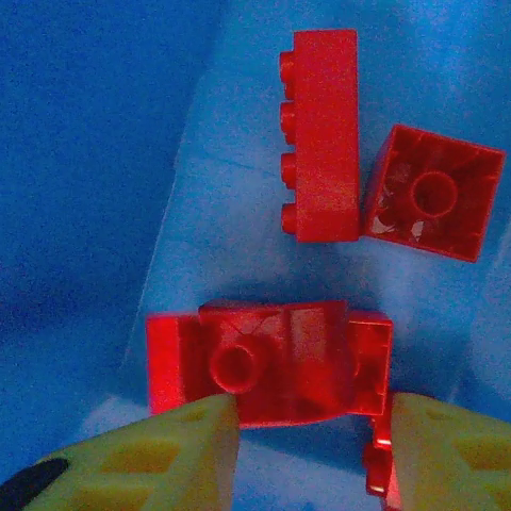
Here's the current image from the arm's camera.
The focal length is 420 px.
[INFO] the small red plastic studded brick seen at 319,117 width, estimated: 23 mm
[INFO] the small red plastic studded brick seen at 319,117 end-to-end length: 63 mm
